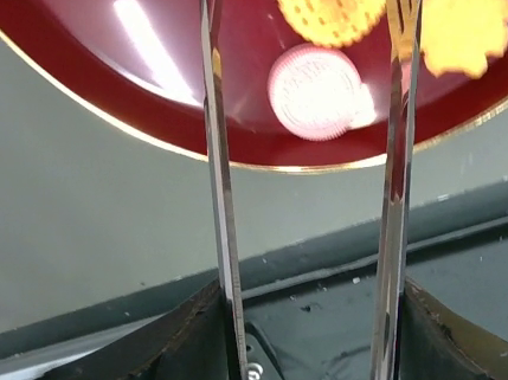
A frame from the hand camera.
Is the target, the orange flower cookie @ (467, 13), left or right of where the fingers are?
right

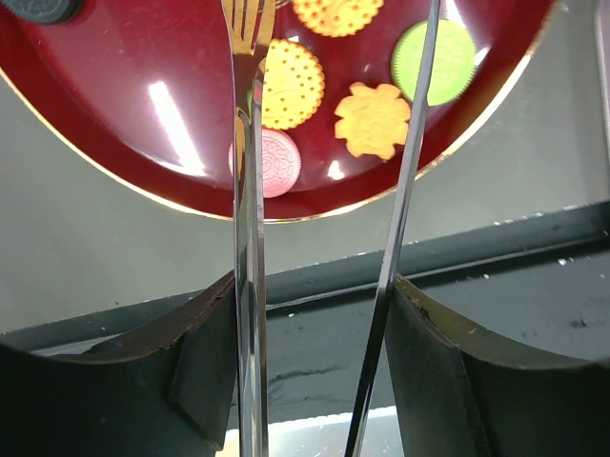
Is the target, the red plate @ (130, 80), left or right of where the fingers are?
left

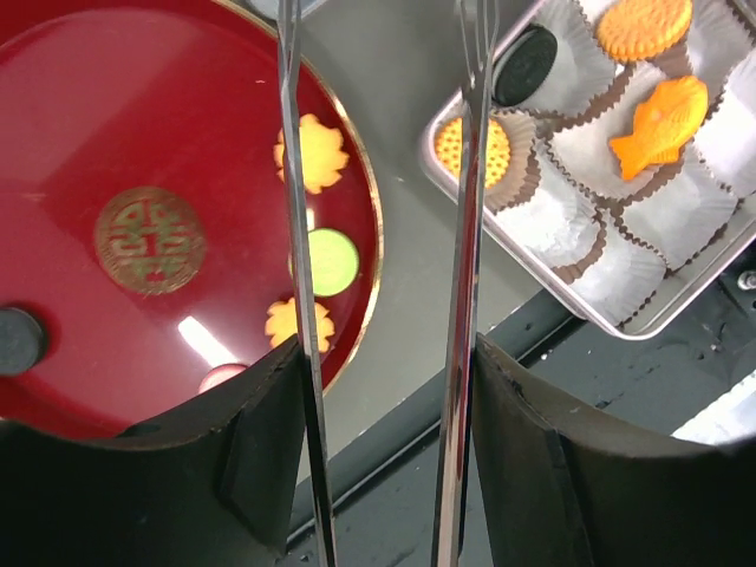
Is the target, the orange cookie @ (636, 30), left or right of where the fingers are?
right

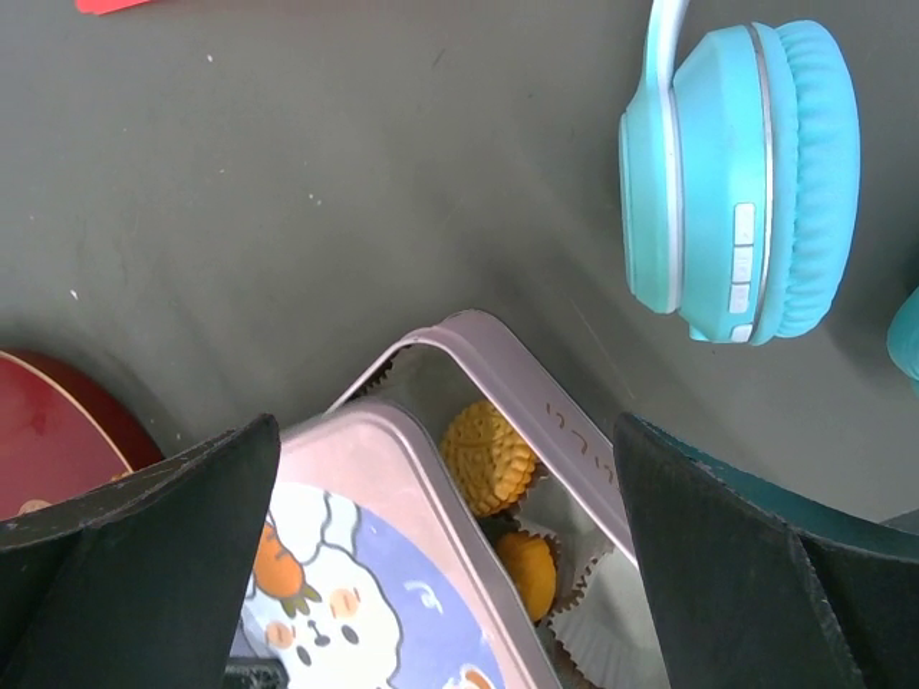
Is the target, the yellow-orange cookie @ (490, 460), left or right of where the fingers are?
right

